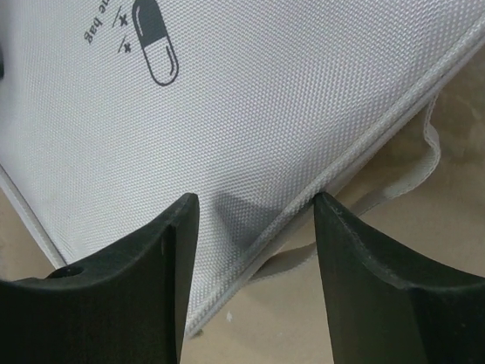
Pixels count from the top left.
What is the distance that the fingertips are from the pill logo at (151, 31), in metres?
0.087 metres
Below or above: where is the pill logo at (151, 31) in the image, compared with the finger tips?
above
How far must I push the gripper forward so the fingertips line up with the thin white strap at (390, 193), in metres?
0.036 metres
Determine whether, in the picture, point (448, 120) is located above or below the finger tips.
above
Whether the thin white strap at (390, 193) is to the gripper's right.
yes
